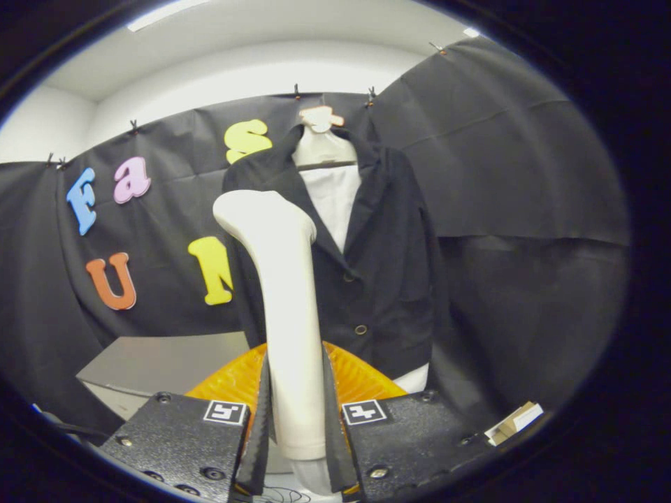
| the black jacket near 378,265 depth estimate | 452 mm |
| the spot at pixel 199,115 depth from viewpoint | 688 mm |
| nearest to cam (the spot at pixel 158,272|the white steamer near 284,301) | the white steamer near 284,301 |
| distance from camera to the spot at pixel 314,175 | 427 mm |
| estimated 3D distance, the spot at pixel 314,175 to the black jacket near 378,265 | 243 mm |
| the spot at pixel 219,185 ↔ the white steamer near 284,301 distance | 849 mm |
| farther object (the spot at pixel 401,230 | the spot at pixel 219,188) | the spot at pixel 219,188 |
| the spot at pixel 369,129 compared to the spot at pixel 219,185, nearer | the spot at pixel 219,185 |
